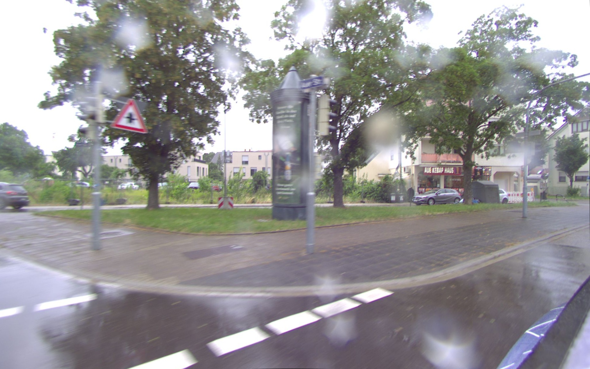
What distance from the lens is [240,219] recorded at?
403 inches

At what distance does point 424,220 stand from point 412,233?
3417mm

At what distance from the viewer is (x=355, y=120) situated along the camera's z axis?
54.4ft

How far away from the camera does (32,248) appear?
6.66m

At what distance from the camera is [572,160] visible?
131 ft

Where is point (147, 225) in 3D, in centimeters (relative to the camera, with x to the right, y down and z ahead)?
(-430, 129, 915)

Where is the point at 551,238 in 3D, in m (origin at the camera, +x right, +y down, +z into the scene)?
(7.11, 1.50, 8.32)

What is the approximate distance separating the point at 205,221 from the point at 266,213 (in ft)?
10.2

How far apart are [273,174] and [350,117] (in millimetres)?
7124

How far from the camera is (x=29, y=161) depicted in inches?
2953

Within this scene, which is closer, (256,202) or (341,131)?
(341,131)

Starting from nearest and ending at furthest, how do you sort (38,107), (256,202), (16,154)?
(38,107) < (256,202) < (16,154)

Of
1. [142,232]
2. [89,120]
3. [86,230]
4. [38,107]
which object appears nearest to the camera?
[89,120]

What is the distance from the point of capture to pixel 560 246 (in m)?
7.18

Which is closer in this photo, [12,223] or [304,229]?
[304,229]

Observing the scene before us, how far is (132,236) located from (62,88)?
3622 mm

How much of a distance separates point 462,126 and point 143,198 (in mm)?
37983

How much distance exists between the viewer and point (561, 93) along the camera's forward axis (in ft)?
49.9

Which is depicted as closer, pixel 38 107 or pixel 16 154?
pixel 38 107

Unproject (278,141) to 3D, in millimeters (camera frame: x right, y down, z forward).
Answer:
(-417, -1298, 10524)

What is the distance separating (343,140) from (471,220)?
6.24 m

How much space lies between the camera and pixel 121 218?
10704 mm

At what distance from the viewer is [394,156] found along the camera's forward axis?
4068 centimetres
